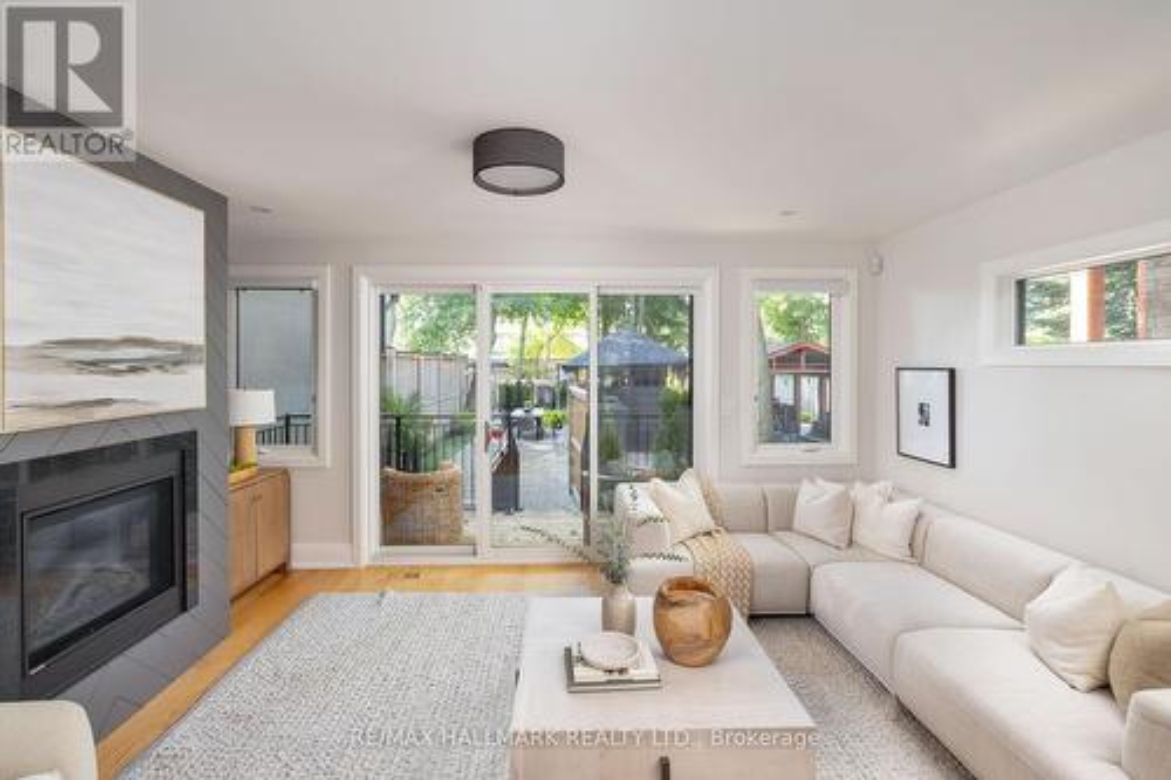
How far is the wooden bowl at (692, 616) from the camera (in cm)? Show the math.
Endpoints: (692, 576), (692, 667)
Physical size ≈ 32.3 cm
Apparent size = 667 − 576 = 91 px
Focal length ≈ 600 px
Depth = focal length × physical size ÷ apparent size = 600 × 32.3 ÷ 91 = 213.0 cm
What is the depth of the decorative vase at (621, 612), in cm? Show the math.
Endpoints: (619, 584), (619, 632)
Physical size ≈ 18.9 cm
Apparent size = 632 − 584 = 48 px
Depth = focal length × physical size ÷ apparent size = 600 × 18.9 ÷ 48 = 236.2 cm
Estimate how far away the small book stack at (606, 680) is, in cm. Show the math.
Endpoints: (564, 669), (658, 668)
Physical size ≈ 31.3 cm
Apparent size = √((658 − 564)² + (669 − 668)²) = 94 px
Depth = focal length × physical size ÷ apparent size = 600 × 31.3 ÷ 94 = 199.8 cm
